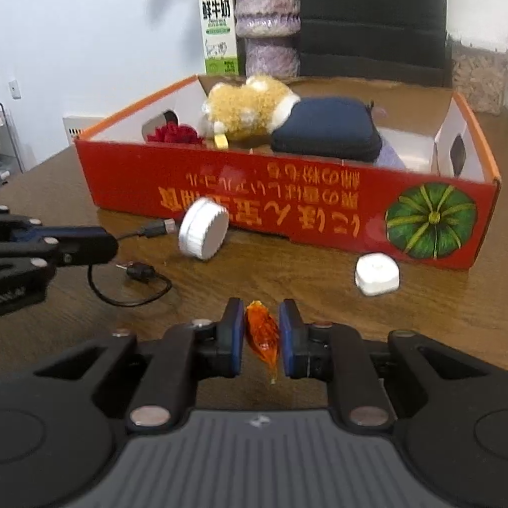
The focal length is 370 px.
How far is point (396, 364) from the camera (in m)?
0.081
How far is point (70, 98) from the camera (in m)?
1.180
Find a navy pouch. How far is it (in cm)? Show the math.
Position in the image: (331, 127)
Opposite edges: (285, 122), (378, 132)
Apparent size = √((378 − 285)² + (132 − 122)²) = 94 px
True size ≈ 6.3 cm
Depth = focal length × true size ÷ apparent size = 370 × 6.3 ÷ 94 = 24.8 cm
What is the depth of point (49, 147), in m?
1.408
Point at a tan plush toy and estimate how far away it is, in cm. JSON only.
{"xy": [250, 109], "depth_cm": 37.3}
